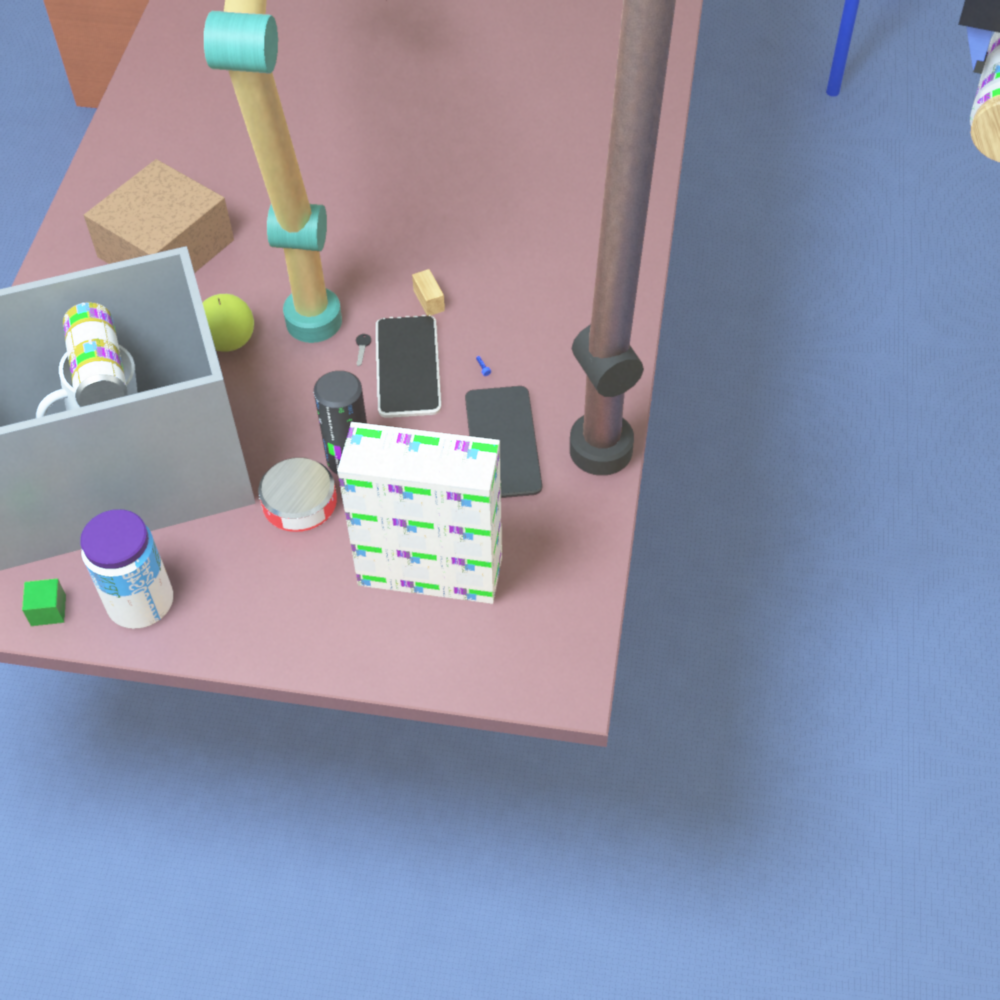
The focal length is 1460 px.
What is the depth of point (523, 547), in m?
1.625
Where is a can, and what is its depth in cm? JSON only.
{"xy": [93, 354], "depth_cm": 151.4}
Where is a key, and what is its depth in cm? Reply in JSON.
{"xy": [362, 345], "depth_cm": 179.7}
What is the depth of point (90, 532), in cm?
148.6
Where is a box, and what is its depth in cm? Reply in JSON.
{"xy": [160, 218], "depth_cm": 182.7}
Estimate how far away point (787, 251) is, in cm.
279.1
